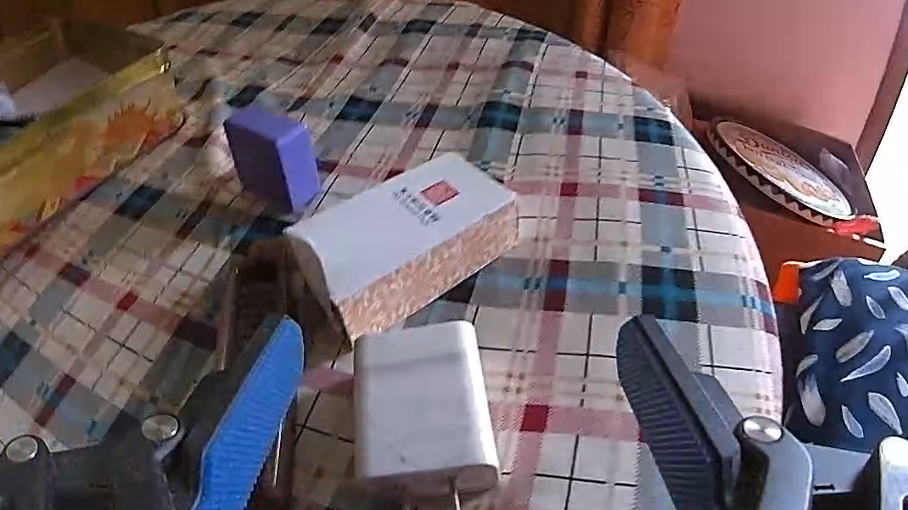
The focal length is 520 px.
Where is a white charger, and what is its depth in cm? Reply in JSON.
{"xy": [425, 432], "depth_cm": 12.3}
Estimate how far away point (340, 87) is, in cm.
31.3
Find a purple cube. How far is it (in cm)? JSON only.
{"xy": [270, 145], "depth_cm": 20.4}
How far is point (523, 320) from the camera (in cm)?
17.2
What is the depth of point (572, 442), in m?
0.133
